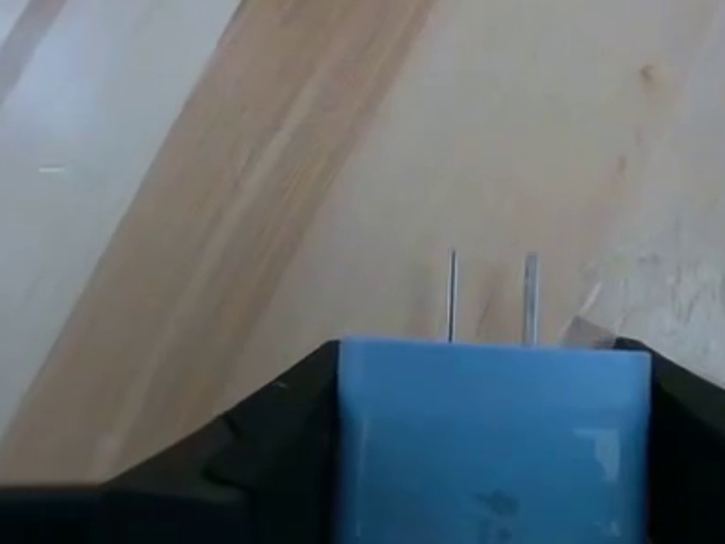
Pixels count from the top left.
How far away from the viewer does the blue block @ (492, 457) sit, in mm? approximately 79 mm
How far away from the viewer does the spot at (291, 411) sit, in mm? approximately 79 mm
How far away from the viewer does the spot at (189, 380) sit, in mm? approximately 116 mm
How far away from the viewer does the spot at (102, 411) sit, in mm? approximately 118 mm
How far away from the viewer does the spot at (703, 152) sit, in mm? approximately 107 mm
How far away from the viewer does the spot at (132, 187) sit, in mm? approximately 123 mm
